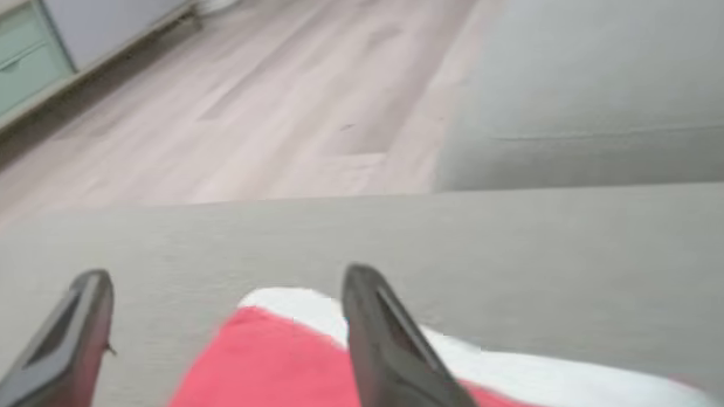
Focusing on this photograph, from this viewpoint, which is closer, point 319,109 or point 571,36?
point 571,36

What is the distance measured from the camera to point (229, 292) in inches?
12.15

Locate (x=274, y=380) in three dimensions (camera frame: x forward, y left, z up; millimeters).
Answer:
(178, 27, -56)

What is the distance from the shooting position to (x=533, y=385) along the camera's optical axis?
16.6 cm

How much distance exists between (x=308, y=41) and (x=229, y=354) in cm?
210.7

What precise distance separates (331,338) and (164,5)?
2.87 meters

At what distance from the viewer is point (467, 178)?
51.4 centimetres

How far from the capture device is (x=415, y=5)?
7.157 ft

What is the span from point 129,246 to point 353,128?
1.05 m

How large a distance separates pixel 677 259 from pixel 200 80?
2103 mm

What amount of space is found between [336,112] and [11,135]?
1647 millimetres

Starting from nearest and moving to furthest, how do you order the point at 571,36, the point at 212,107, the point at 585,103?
the point at 585,103 → the point at 571,36 → the point at 212,107

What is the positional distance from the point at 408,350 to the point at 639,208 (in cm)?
24.9

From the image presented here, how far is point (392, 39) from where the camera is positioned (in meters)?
1.93

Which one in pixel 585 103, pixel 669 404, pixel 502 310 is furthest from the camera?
pixel 585 103

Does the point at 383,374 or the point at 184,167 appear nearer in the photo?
the point at 383,374

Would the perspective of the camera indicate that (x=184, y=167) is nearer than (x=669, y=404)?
No

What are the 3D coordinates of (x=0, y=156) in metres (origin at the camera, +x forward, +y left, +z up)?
(2.087, 1.441, 0.204)

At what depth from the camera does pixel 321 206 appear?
380mm

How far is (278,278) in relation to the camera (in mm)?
311

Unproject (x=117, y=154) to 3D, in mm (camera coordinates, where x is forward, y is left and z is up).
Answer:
(1706, 756, 158)

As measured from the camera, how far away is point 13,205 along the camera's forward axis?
1586 mm

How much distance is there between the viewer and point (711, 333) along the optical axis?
0.739 ft
